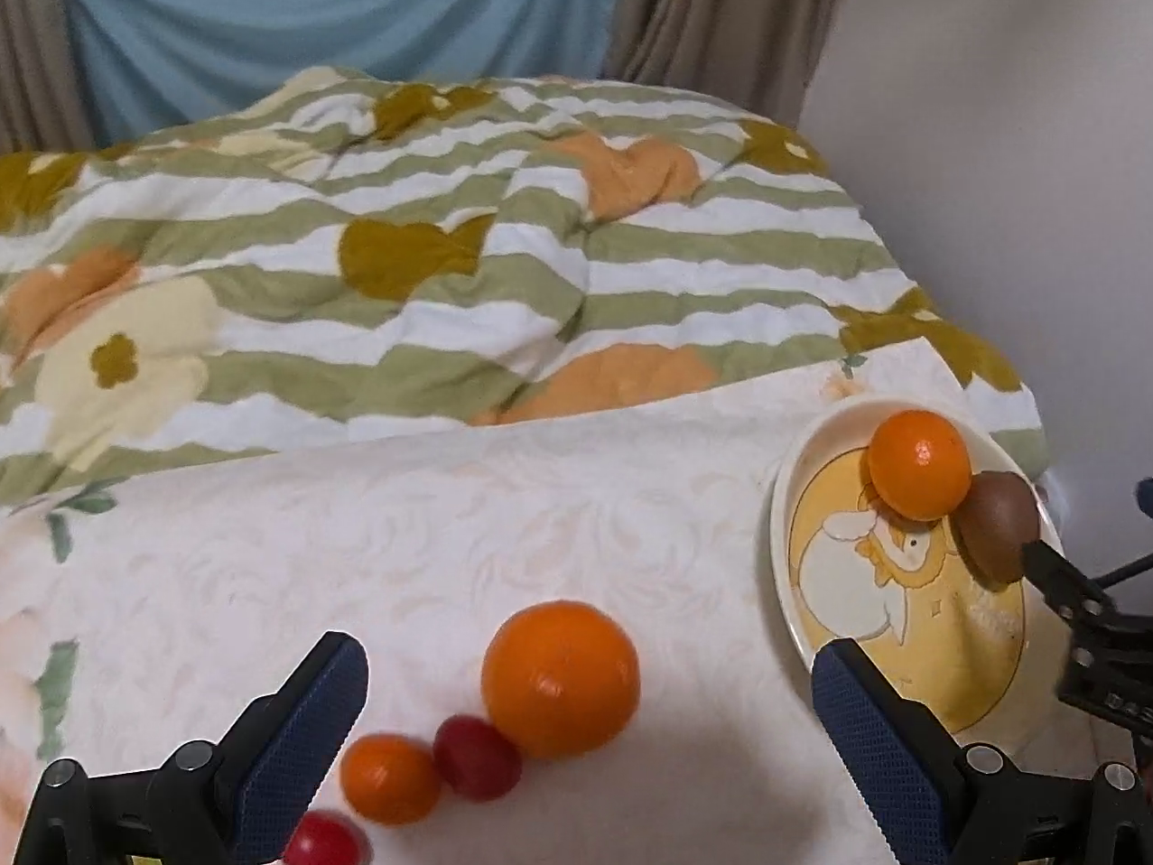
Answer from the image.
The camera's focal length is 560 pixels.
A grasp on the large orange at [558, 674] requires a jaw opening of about 55mm.
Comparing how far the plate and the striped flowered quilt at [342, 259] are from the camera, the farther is the striped flowered quilt.
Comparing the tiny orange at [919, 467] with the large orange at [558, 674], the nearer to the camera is the large orange.
